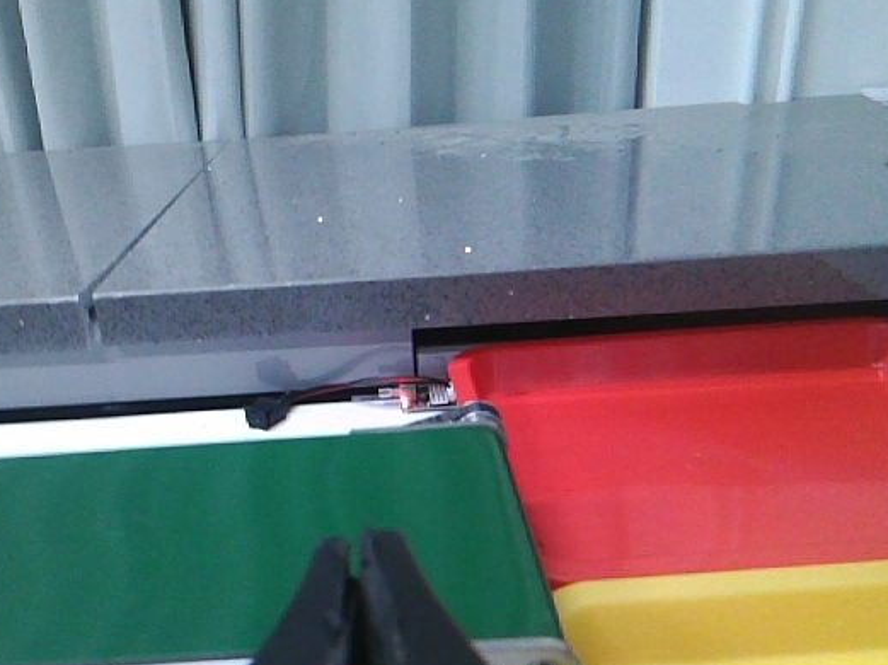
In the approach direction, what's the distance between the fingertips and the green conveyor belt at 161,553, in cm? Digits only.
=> 19.8
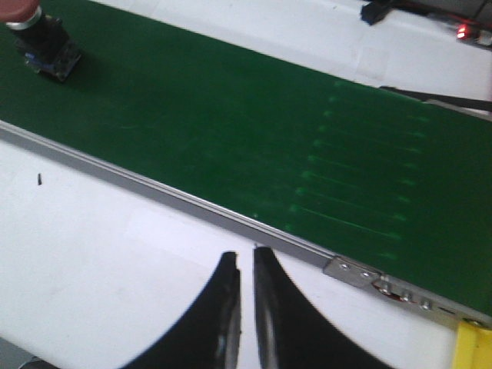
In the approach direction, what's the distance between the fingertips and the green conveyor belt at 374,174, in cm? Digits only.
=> 17.3
